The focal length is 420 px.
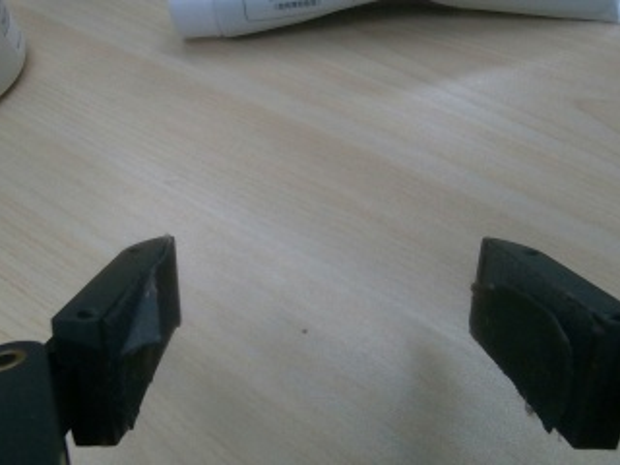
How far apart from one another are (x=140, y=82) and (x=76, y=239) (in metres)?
0.076

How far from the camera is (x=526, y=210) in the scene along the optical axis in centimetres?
14.8

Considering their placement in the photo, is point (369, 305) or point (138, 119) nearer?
point (369, 305)

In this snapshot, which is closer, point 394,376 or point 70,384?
point 70,384

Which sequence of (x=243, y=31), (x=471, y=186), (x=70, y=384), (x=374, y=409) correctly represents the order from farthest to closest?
(x=243, y=31) → (x=471, y=186) → (x=374, y=409) → (x=70, y=384)

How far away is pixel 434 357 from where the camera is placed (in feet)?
0.410

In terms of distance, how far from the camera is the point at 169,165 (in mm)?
156

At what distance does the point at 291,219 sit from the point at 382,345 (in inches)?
2.01

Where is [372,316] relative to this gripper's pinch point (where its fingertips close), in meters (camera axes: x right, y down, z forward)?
(0.017, 0.017, 0.017)

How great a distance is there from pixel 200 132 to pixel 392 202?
78 millimetres

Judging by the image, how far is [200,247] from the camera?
5.52 inches

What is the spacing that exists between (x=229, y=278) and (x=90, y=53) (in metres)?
0.130

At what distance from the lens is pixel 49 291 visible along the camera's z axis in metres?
0.131

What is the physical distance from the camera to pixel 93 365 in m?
0.063

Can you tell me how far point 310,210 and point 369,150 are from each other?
3.4 centimetres

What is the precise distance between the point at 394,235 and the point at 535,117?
3.09 inches

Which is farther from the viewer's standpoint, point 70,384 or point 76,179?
point 76,179

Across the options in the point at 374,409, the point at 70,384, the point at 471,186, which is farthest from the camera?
the point at 471,186

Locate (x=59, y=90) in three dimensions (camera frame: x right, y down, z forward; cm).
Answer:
(-10.8, -6.1, 17.3)

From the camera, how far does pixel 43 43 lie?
18.7cm

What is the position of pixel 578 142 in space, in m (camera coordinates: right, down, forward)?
(0.100, -0.034, 0.162)

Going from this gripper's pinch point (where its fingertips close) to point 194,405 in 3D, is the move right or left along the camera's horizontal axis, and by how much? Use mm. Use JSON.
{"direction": "left", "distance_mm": 35}

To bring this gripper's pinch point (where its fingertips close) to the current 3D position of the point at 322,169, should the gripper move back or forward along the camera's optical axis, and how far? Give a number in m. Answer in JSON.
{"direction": "forward", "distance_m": 0.043}

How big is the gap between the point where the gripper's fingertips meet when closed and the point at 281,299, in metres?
0.026

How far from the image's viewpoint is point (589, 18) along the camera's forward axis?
19.3 cm

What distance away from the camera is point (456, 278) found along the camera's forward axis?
136 mm

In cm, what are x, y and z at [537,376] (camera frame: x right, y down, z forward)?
(4.1, 2.6, 7.8)
